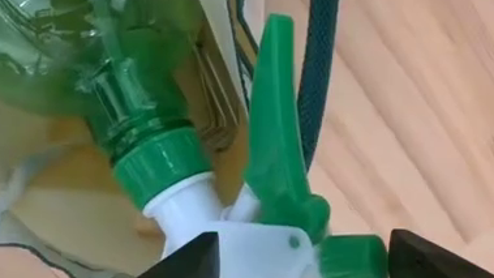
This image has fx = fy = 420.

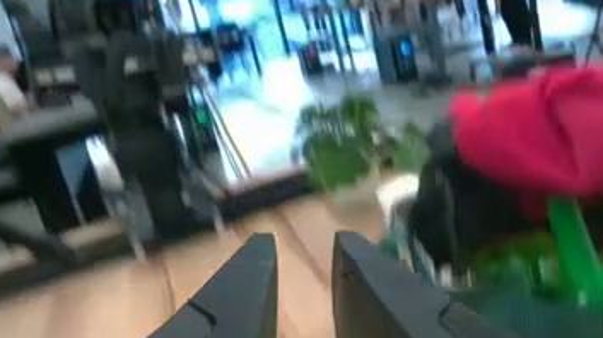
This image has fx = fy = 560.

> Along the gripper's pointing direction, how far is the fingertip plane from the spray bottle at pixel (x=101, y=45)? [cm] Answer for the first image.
The spray bottle at pixel (x=101, y=45): 3.9cm.
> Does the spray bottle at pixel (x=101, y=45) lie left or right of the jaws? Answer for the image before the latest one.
Left, as far as I can tell.
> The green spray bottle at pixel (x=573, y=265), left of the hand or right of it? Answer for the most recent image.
I'm going with right.
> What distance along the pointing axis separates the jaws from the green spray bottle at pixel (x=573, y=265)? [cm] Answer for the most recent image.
About 7.9cm.
